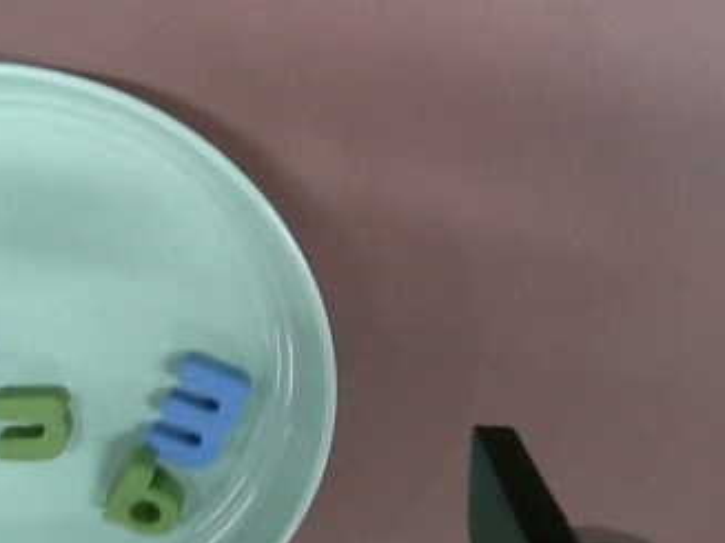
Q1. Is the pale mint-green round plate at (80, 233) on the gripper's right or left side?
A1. Left.

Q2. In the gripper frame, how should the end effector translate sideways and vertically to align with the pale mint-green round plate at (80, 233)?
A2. 2.0 inches left, 1.1 inches up.

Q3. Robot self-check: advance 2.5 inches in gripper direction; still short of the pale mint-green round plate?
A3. Yes.

